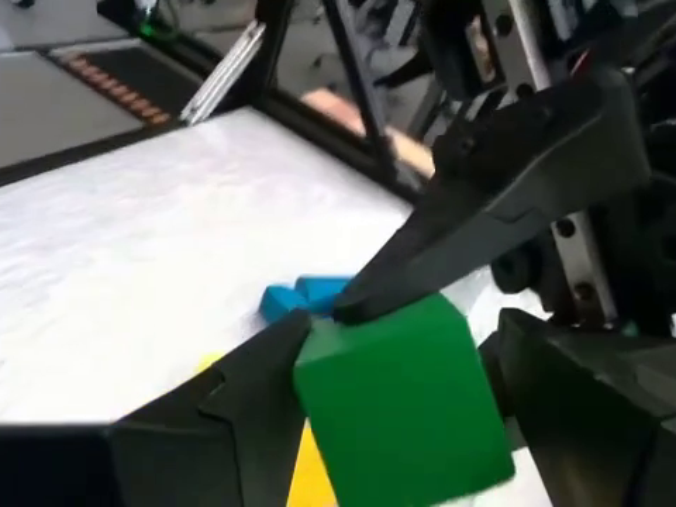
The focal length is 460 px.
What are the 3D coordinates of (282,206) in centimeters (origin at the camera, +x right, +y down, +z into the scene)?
(-5.9, -5.1, 49.2)

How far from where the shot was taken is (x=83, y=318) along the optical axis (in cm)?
31.6

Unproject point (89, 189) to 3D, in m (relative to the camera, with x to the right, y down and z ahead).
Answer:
(-0.220, -0.057, 0.411)

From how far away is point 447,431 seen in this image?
3.01 inches

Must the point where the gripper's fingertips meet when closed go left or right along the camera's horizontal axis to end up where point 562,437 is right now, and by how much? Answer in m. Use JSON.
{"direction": "right", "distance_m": 0.024}

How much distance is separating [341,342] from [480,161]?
75 mm

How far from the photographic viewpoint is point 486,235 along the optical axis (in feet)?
0.33

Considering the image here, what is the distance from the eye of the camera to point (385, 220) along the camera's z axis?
21.33 inches

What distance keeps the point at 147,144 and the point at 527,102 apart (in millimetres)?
459

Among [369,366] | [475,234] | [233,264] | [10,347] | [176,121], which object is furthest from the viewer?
[176,121]

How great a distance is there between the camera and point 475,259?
0.10 m

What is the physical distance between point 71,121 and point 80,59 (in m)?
0.52

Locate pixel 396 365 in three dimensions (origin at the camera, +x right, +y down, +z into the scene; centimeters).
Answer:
(1.0, 1.9, 7.6)

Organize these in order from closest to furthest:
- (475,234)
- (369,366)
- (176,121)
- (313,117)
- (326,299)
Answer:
1. (369,366)
2. (475,234)
3. (326,299)
4. (176,121)
5. (313,117)

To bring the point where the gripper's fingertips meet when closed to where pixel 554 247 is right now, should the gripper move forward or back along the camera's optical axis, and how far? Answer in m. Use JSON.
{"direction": "forward", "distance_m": 0.033}

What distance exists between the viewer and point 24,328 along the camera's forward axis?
0.975 ft

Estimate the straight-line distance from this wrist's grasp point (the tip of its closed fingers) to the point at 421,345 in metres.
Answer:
0.03

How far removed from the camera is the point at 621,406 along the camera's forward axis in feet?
0.20

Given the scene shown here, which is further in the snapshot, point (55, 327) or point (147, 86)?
point (147, 86)

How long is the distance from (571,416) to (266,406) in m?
0.05

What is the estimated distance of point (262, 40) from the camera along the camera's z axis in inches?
22.95

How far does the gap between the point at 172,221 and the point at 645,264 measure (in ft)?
1.24

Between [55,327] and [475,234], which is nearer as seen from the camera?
[475,234]

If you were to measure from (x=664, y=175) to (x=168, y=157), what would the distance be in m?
0.46

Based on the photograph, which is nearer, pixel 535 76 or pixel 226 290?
pixel 535 76

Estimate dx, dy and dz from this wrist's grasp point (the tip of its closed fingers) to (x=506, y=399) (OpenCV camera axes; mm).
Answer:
(29, 19, 7)

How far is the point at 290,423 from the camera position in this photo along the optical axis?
0.291ft
